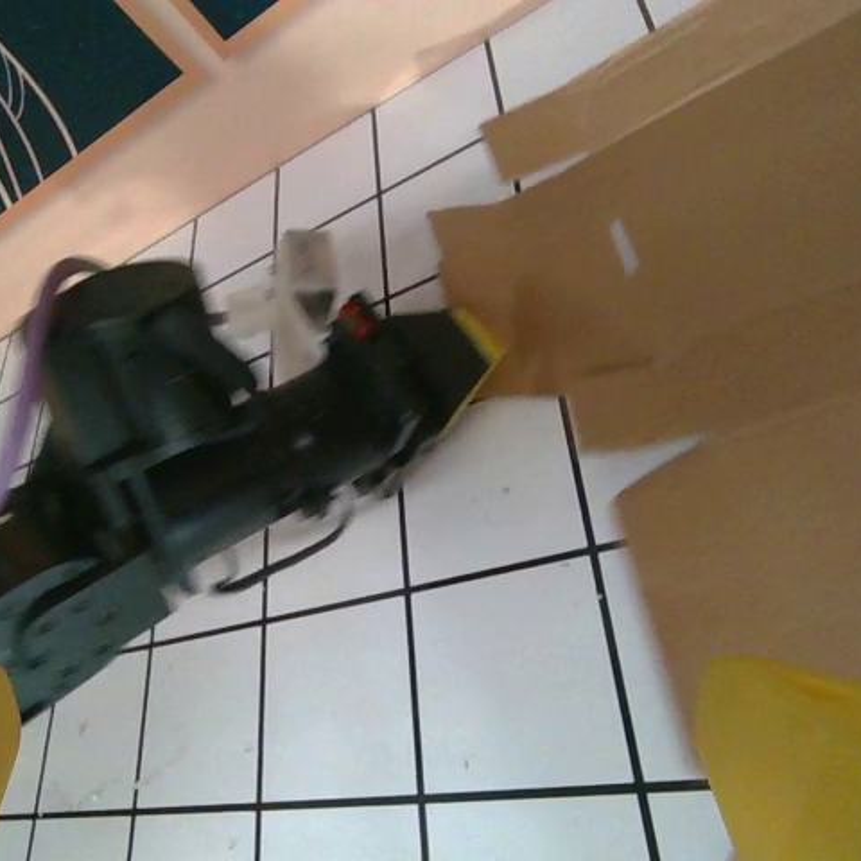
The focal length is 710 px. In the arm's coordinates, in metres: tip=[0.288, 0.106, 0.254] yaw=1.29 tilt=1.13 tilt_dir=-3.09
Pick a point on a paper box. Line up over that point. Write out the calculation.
Paper box: pixel (716, 323)
Spot straight below the gripper: (725, 810)
Gap right in the image ≈ 0.054 m
Gap up in the image ≈ 0.203 m
Image right, in the arm's axes = (cos(yaw), sin(yaw)) = (cos(1.29), sin(1.29)) = (0.277, 0.961)
Image up, in the arm's axes = (-sin(yaw), cos(yaw)) = (-0.961, 0.277)
Move = gap right × image right + gap up × image up = 0.054 × (0.277, 0.961) + 0.203 × (-0.961, 0.277) = (-0.180, 0.108) m
New position = tip + move = (0.288, 0.106) + (-0.180, 0.108) = (0.108, 0.214) m
Length of the move = √((-0.180)² + 0.108²) = 0.210 m
Lined up already (within 0.02 m)? 0.210 ≥ 0.02, so no
